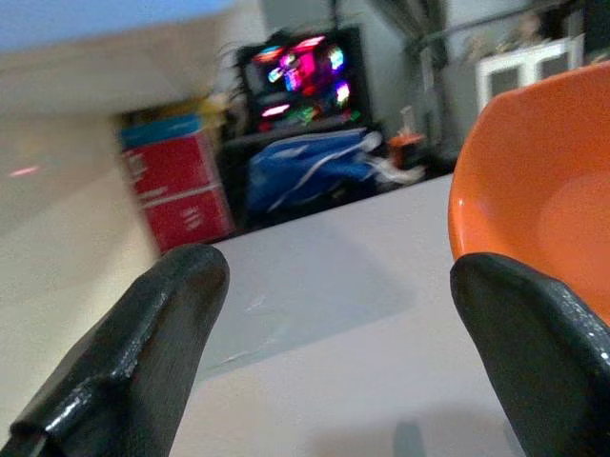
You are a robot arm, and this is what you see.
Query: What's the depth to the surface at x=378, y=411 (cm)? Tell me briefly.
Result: About 28.6 cm from the camera.
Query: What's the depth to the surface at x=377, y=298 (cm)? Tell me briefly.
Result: About 43.4 cm from the camera.
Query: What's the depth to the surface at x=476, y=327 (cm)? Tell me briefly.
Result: About 9.4 cm from the camera.
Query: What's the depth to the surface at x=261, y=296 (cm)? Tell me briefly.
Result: About 49.4 cm from the camera.
